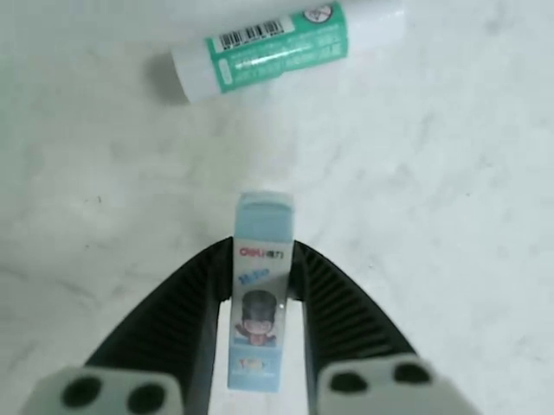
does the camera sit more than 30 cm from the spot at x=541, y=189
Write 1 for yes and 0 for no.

0

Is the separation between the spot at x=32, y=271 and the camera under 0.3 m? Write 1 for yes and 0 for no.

1

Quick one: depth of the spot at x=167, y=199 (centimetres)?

16.7 cm

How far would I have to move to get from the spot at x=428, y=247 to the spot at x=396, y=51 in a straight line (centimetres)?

9.4 cm

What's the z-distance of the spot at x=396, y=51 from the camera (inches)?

7.1 in

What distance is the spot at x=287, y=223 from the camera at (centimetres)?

11.7 cm

